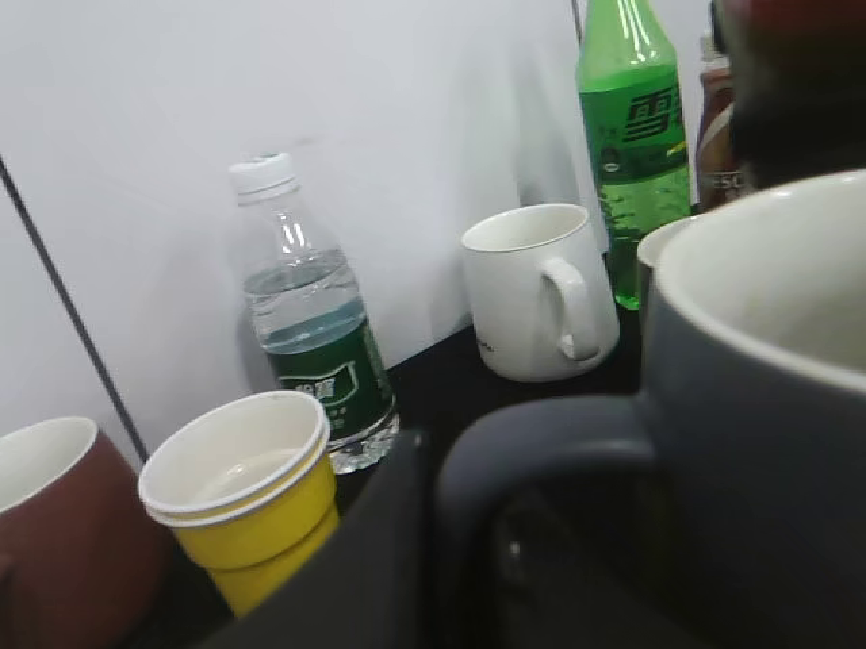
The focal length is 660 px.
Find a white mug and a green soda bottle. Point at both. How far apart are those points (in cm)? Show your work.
White mug: pixel (536, 291), depth ≈ 37.0 cm
Green soda bottle: pixel (631, 129), depth ≈ 39.2 cm
Offset across the image ≈ 11.2 cm
Depth offset = 39.2 − 37.0 = 2.2 cm
Straight-line distance = √(offset across the image² + depth offset²) = √(11.2² + 2.2²) = 11.4 cm
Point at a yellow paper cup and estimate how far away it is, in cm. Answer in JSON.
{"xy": [251, 492], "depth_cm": 21.9}
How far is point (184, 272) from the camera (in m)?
0.38
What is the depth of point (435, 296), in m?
0.47
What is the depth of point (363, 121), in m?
0.42
